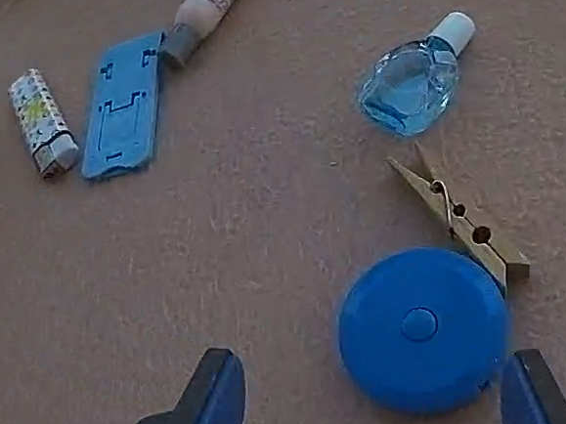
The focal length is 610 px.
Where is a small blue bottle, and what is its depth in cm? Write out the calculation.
Pixel: (417, 81)
Opposite edges: (394, 47), (454, 97)
Span in pixels = √((454 − 394)² + (97 − 47)²) = 78 px
Actual span ≈ 2.9 cm
Distance from the camera = focal length × actual span / span in pixels = 610 × 2.9 / 78 = 22.7 cm
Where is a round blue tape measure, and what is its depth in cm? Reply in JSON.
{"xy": [424, 332], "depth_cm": 16.9}
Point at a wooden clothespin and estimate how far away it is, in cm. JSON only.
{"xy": [461, 218], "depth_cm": 18.8}
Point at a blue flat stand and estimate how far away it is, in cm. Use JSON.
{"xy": [124, 106], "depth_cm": 25.9}
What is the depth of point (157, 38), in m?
0.273
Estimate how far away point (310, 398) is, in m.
0.182
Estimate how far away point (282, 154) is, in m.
0.229
